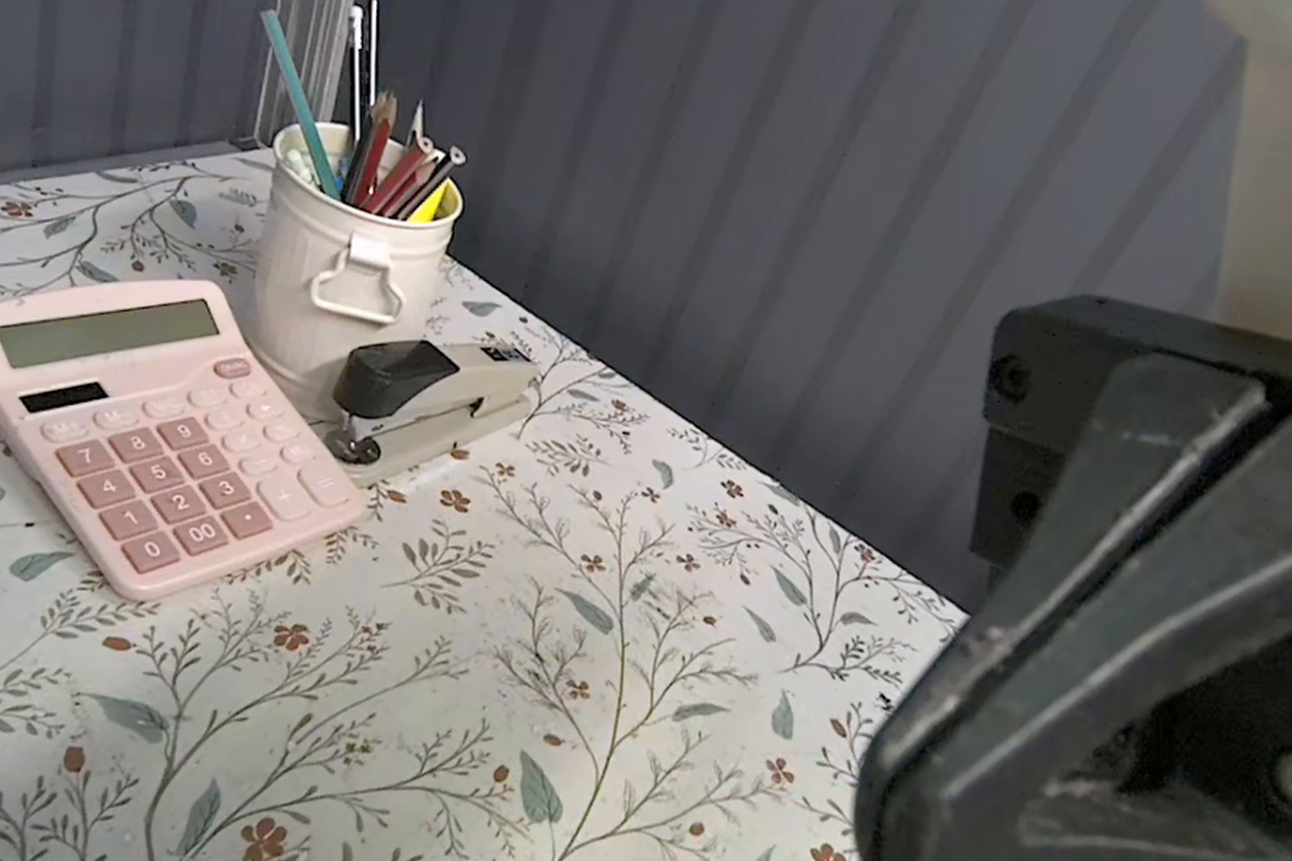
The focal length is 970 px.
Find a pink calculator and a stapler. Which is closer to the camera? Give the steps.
Pink calculator: pixel (186, 473), depth ≈ 42.3 cm
Stapler: pixel (427, 395), depth ≈ 49.5 cm
Compare the depths: 42.3 < 49.5
Answer: pink calculator
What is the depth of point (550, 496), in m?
0.546
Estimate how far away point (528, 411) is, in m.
0.601
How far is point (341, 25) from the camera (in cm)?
73.3
